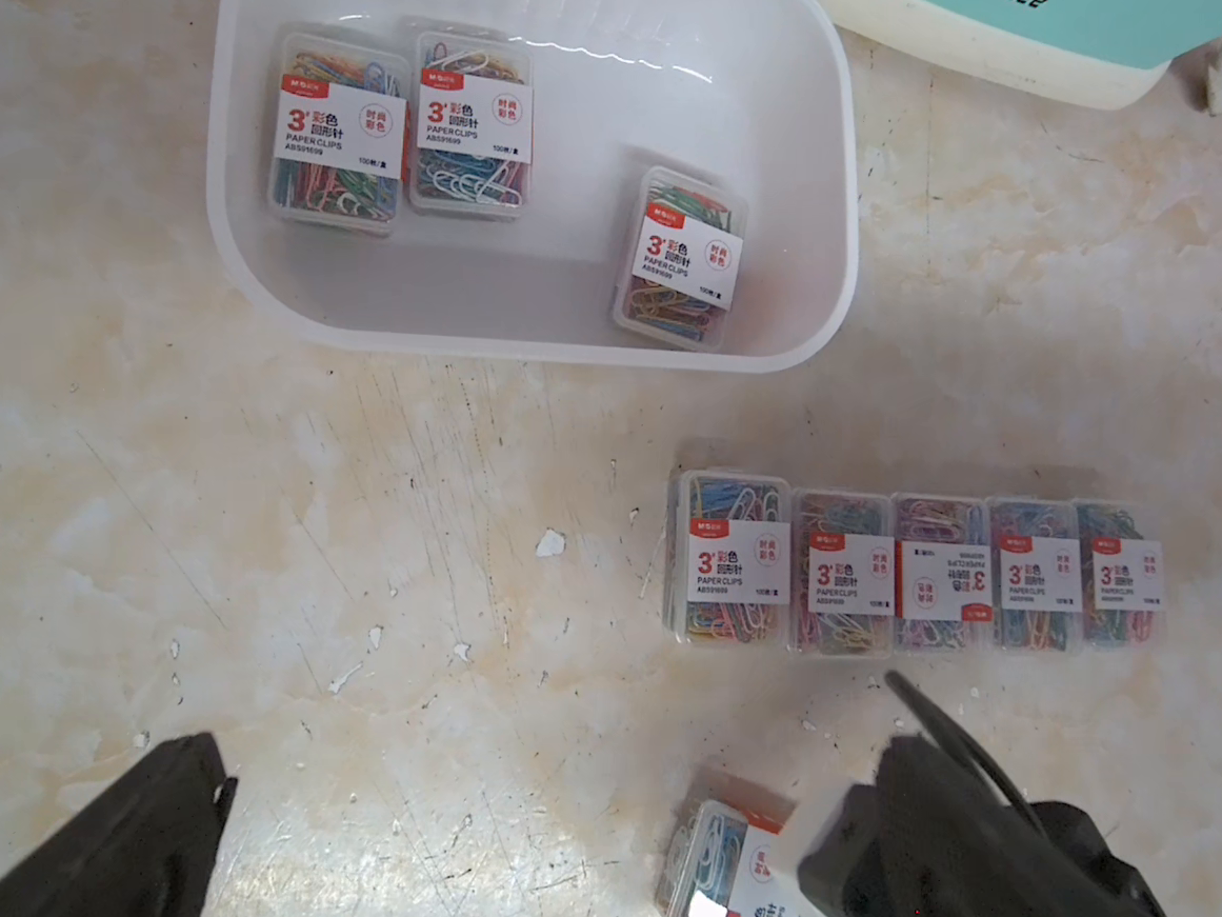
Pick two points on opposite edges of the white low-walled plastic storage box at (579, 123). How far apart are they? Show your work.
True span: about 24.3 cm
Endpoints: (211, 100), (852, 140)
Span in pixels = sqrt((852 - 211)^2 + (140 - 100)^2) = 642 px
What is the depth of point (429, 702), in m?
0.286
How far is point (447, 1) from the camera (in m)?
0.303
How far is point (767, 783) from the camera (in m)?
0.316
